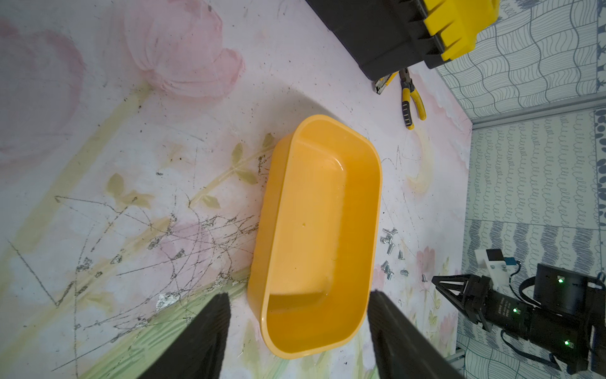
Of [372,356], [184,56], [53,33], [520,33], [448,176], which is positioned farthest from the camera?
[448,176]

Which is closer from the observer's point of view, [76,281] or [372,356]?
[76,281]

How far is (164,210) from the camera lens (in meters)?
0.205

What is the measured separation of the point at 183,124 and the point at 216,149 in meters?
0.039

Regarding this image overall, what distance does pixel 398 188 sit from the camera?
0.457 m

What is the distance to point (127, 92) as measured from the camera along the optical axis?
0.191 meters

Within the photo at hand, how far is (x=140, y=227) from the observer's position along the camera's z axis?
0.194m

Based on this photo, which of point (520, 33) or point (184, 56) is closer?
point (184, 56)

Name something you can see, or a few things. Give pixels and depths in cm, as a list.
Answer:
- storage box (321, 230): 31.9 cm

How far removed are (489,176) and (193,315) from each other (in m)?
0.888

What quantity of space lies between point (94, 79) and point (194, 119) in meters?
0.079

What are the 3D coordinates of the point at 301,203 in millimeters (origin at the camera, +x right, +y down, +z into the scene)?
(3, 24, 298)

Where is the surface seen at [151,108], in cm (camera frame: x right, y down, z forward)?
(-14.0, -6.8, 20.1)

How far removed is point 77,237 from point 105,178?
4.7cm

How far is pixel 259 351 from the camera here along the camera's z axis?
0.852 ft

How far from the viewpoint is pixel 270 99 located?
0.276 metres

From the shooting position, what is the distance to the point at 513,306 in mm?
380

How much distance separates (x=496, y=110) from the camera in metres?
0.680
